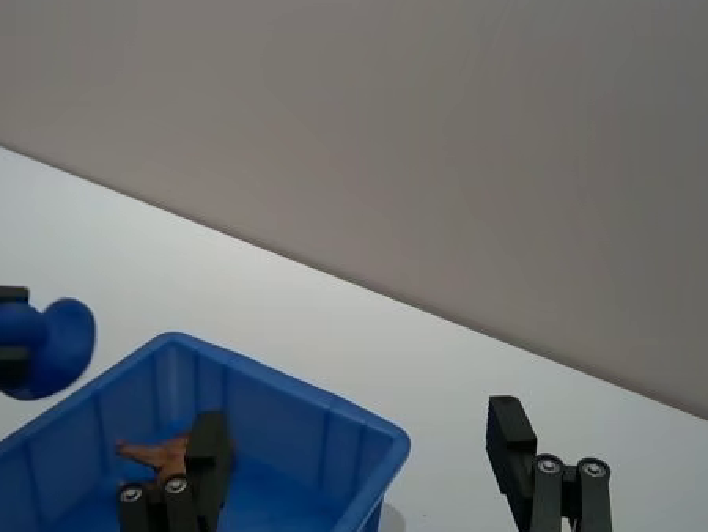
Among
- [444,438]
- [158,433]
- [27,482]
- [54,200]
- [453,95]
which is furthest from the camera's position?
[54,200]

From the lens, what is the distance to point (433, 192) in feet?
1.832

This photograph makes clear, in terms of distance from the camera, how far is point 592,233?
502 millimetres

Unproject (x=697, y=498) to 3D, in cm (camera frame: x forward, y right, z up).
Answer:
(42.8, 23.6, -16.0)

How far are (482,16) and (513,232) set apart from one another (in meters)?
0.177

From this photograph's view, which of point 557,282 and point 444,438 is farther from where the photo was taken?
point 557,282

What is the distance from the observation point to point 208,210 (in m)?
0.708

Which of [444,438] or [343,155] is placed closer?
[444,438]

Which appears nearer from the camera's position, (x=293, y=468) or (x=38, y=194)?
(x=293, y=468)

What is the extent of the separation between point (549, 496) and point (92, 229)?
631 mm

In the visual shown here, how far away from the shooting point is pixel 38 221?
675 mm

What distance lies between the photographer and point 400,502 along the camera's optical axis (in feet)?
1.303

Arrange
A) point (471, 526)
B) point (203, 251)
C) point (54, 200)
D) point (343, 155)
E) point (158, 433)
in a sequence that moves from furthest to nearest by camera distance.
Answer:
point (54, 200) → point (203, 251) → point (343, 155) → point (158, 433) → point (471, 526)

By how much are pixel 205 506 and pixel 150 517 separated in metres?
0.013

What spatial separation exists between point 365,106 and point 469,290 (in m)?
0.194

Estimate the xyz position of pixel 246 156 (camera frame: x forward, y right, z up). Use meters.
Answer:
(0.652, -0.114, 0.116)

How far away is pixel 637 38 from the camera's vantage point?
0.435 m

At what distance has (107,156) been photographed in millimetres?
762

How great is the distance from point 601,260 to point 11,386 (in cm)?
42.9

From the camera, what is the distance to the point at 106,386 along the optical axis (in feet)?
1.178

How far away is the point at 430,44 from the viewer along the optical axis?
510 millimetres

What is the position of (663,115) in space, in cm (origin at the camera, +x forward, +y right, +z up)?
(44.5, 22.1, 10.8)

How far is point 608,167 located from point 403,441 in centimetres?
27.4
